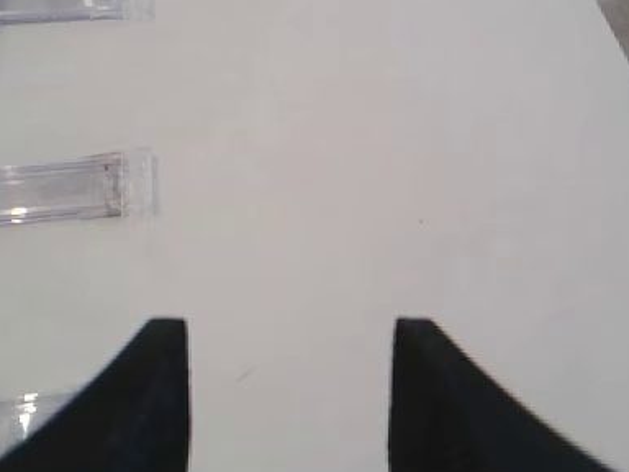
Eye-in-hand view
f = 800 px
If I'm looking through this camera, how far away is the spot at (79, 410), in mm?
It's about 88mm away.
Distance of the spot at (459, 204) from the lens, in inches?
Roughly 14.7in from the viewpoint.
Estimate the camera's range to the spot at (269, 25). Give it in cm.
I'd estimate 44.0cm.
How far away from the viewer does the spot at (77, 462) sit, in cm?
Roughly 7.7cm.
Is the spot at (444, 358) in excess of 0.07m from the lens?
yes
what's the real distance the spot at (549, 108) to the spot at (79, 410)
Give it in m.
approx 0.366m
